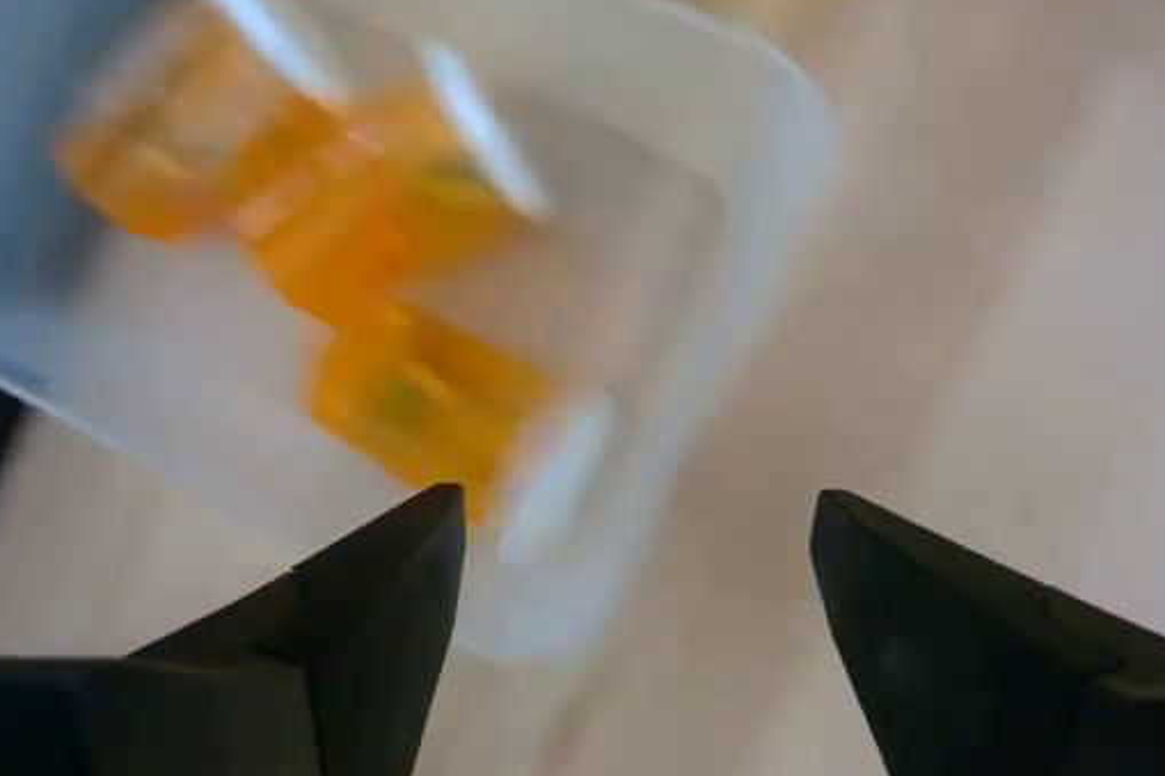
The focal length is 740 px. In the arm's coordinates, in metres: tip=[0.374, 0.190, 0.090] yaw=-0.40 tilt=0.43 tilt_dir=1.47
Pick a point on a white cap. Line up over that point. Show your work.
White cap: pixel (559, 454)
Going straight down, the gripper lands at: (659, 488)
Error right in the picture ≈ -0.025 m
Error up in the picture ≈ 0.009 m
Picture right, in the arm's axes = (cos(yaw), sin(yaw)) = (cos(-0.40), sin(-0.40)) = (0.921, -0.389)
Picture up, in the arm's axes = (-sin(yaw), cos(yaw)) = (0.389, 0.921)
Move = error right × picture right + error up × picture up = -0.025 × (0.921, -0.389) + 0.009 × (0.389, 0.921) = (-0.020, 0.018) m
Target = tip + move = (0.374, 0.190) + (-0.020, 0.018) = (0.354, 0.208) m
Length of the move = √((-0.020)² + 0.018²) = 0.027 m
Lined up before moving (within 0.02 m)? 0.027 ≥ 0.02, so no
